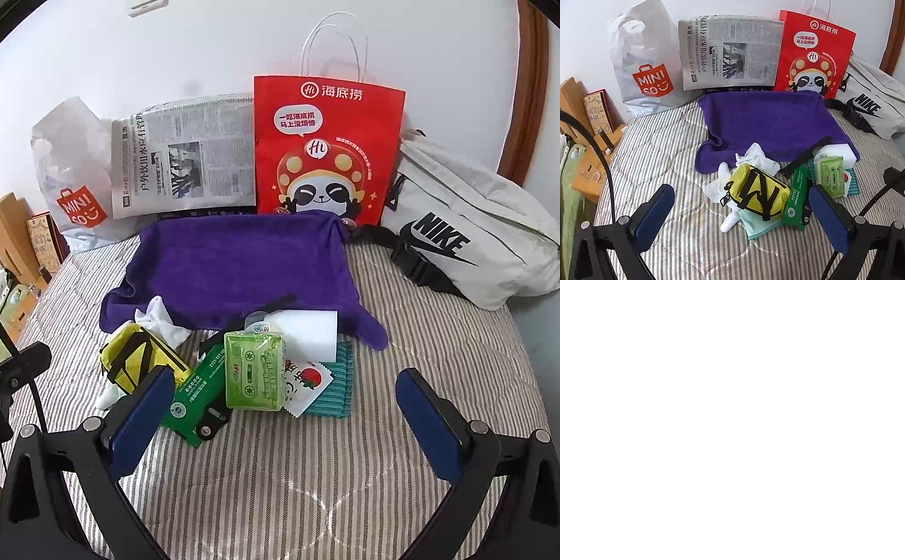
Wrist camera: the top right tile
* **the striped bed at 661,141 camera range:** 36.1 cm
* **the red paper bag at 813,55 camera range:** 37.1 cm
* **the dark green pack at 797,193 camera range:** 25.8 cm
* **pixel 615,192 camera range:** 26.3 cm
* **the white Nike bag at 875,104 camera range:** 34.7 cm
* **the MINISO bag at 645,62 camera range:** 28.2 cm
